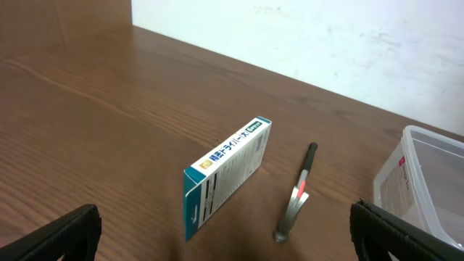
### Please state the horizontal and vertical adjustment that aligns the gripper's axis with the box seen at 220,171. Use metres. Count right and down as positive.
(-0.012, 0.062)

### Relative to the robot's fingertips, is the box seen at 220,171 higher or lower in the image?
higher

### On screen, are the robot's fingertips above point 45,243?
yes

